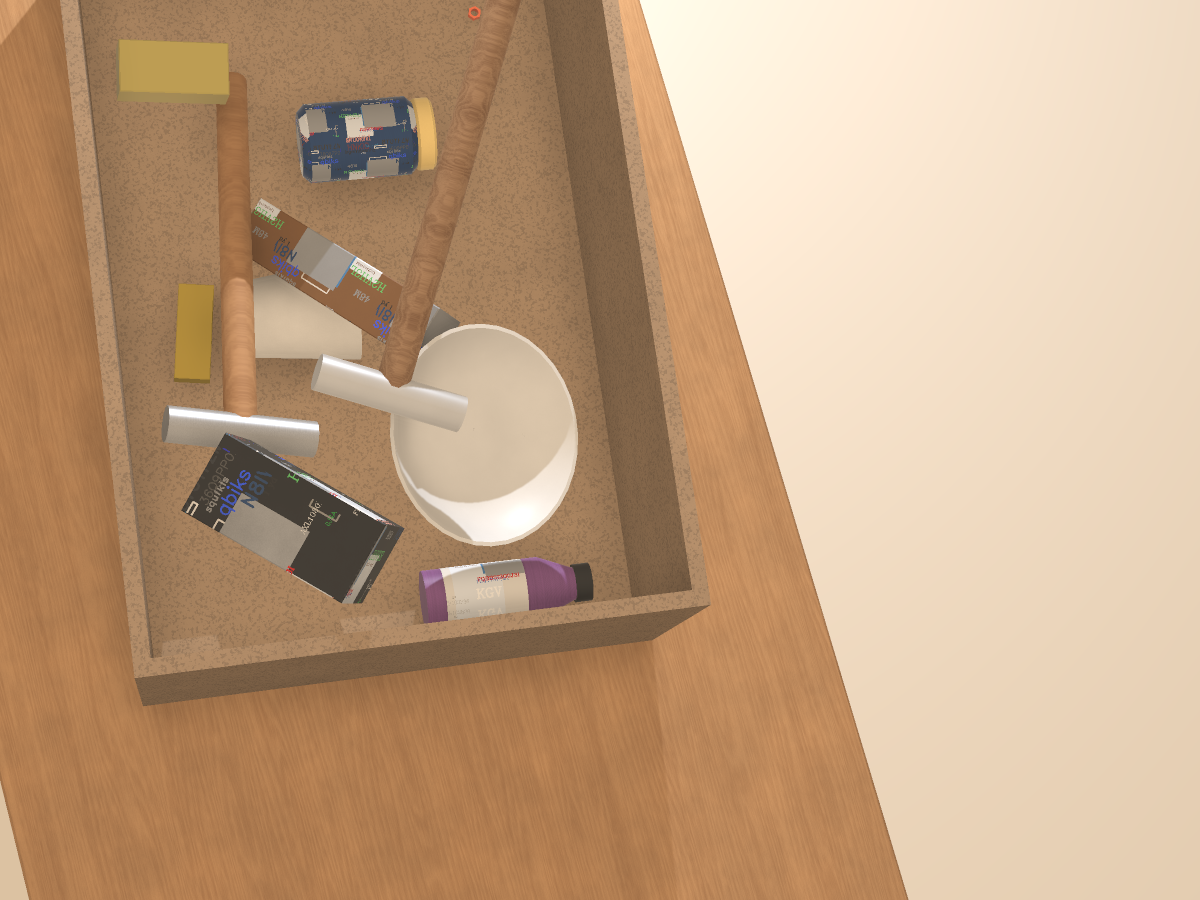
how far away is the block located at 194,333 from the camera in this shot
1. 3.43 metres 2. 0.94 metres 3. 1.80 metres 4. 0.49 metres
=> 3
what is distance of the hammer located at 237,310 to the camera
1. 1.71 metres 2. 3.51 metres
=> 1
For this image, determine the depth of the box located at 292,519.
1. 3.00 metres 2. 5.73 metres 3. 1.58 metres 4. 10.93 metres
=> 3
